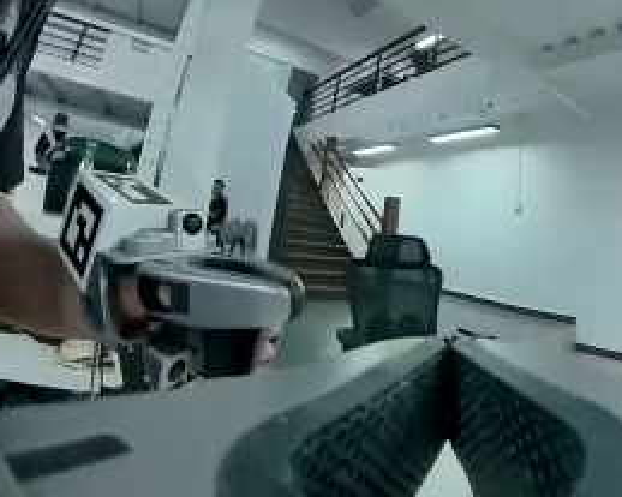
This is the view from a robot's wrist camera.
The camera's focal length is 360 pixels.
Camera-to-point at (536, 243) range?
[A] 703 cm [B] 2551 cm [C] 1339 cm [D] 369 cm
D
Camera-to-point at (603, 118) range?
[A] 140 cm [B] 281 cm
B
Camera-to-point at (380, 174) range?
[A] 318 cm [B] 658 cm [C] 1361 cm
B
Camera-to-point at (311, 342) range?
[A] 1100 cm [B] 308 cm [C] 582 cm [D] 2077 cm
B
Camera-to-point at (306, 70) range?
[A] 759 cm [B] 416 cm
A
Camera-to-point at (147, 13) range?
[A] 227 cm [B] 600 cm [C] 139 cm [D] 369 cm
C
Is the point at (428, 195) more than 220 cm from where the picture was taken?
[A] No [B] Yes
B
